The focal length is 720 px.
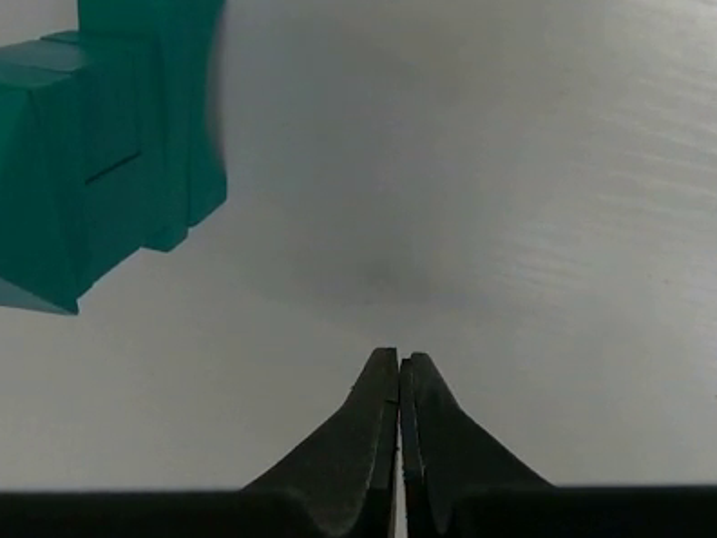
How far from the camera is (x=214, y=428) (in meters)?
0.29

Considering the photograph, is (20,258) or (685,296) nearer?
(20,258)

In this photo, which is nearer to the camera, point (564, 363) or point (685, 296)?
point (685, 296)

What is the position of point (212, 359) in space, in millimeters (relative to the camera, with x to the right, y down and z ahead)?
(-54, 34, 271)

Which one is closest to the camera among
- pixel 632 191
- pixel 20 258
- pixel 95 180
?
pixel 20 258

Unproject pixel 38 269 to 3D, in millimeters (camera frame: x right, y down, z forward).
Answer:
(-64, 0, 148)

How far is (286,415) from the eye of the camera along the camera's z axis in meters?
0.27

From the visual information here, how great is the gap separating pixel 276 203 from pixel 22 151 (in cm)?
10.2

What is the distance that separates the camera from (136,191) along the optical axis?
183 millimetres

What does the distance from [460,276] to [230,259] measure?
0.08m

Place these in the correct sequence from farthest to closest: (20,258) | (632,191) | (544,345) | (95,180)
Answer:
1. (544,345)
2. (632,191)
3. (95,180)
4. (20,258)

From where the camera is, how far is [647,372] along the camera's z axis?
0.740ft

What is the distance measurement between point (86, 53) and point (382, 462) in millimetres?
124

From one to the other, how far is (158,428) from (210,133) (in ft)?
0.42

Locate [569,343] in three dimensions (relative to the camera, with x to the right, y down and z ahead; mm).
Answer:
(69, 24, 229)

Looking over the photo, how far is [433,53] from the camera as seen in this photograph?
200 millimetres

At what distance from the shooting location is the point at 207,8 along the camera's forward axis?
199 mm

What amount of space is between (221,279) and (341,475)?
17.8cm

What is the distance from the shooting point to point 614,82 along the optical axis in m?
0.19

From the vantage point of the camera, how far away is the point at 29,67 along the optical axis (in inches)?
5.97

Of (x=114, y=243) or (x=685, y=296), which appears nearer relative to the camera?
(x=114, y=243)

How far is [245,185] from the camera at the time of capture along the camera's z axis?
0.770ft

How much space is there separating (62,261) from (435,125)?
10.9cm
